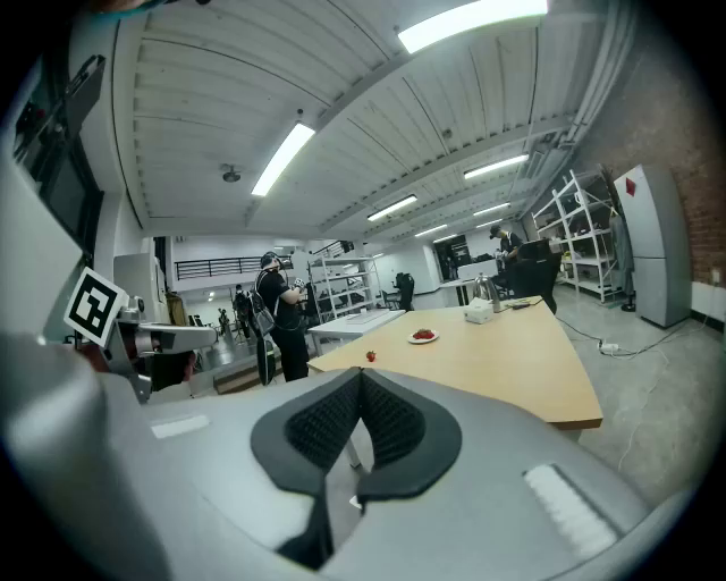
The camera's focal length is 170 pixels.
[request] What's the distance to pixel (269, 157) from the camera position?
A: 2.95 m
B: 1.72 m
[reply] B
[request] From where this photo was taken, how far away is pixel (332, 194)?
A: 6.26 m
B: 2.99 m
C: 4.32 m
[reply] B
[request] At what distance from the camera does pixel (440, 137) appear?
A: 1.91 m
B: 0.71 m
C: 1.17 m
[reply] A
